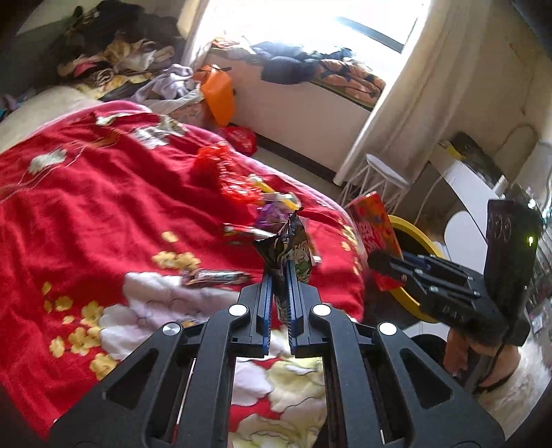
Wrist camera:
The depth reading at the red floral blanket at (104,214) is 205 millimeters.
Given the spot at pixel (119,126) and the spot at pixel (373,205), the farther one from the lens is the spot at pixel (119,126).
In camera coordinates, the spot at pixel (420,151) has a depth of 1129 millimeters.
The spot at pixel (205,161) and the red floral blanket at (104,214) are 170 millimeters apart.
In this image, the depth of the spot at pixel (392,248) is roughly 168 millimeters.
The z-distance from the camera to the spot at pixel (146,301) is 162 millimeters.
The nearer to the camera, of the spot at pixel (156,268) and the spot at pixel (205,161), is the spot at pixel (156,268).
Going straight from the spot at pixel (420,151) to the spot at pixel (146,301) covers 1547 millimeters.
